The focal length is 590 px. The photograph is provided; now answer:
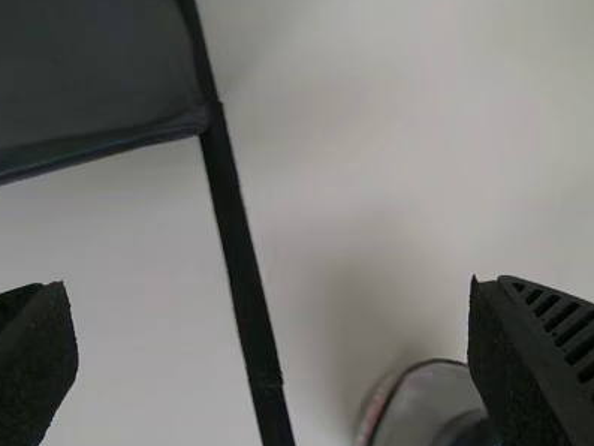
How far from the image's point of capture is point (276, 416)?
12.99 inches

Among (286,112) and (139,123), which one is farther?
(286,112)

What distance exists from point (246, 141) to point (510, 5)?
0.201 m

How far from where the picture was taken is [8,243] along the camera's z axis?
14.03 inches

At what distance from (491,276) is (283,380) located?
0.139m

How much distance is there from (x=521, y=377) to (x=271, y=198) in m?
0.282

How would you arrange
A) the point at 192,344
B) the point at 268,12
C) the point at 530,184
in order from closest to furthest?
the point at 192,344
the point at 530,184
the point at 268,12

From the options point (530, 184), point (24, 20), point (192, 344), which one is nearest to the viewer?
point (24, 20)

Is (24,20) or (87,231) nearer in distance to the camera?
(24,20)

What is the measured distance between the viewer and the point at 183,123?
1.188 ft

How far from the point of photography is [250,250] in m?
0.355

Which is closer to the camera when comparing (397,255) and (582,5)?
(397,255)

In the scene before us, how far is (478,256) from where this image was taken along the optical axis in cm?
35.3

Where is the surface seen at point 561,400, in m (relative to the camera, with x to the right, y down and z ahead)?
(0.036, 0.024, 0.078)

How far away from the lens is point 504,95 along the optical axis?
380 mm

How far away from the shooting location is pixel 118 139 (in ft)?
1.181

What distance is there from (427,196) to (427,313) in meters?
0.072

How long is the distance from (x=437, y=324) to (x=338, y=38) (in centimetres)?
19.4

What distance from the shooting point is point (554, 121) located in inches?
14.79

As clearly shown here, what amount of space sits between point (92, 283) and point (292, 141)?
14.9 cm

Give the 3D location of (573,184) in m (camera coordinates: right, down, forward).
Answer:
(0.174, -0.024, 0.365)

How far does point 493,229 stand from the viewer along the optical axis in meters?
0.358

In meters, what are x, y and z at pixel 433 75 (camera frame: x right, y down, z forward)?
(0.088, -0.095, 0.384)
